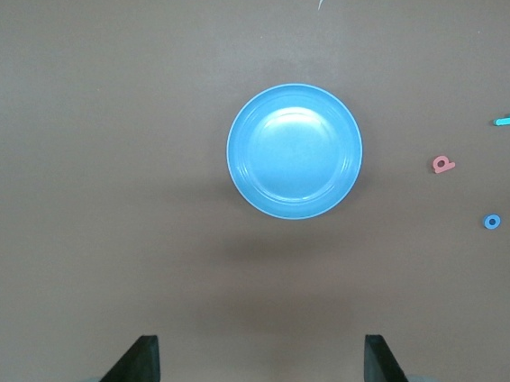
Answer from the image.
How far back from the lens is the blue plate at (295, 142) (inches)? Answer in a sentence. The blue plate at (295, 142) sits about 20.5 in away.
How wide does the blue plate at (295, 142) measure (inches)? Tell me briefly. Probably around 7.7 in.
